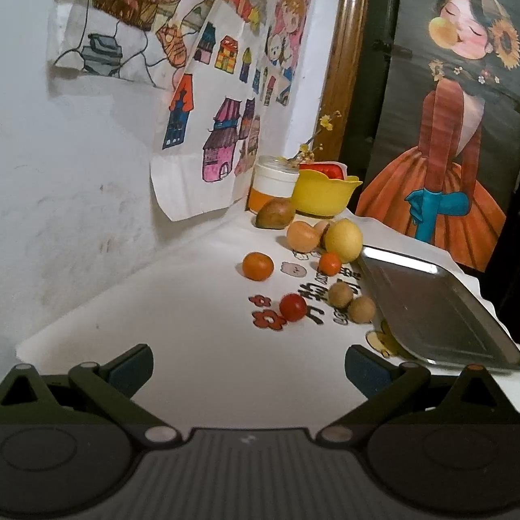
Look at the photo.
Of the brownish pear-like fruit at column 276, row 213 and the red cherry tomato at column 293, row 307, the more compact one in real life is the red cherry tomato.
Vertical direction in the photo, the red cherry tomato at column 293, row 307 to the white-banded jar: up.
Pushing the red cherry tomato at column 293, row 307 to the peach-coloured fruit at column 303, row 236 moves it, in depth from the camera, farther
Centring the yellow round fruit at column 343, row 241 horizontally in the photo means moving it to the left.
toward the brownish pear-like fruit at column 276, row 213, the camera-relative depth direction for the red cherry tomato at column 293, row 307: farther
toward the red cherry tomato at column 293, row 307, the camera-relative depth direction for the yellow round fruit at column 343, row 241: closer
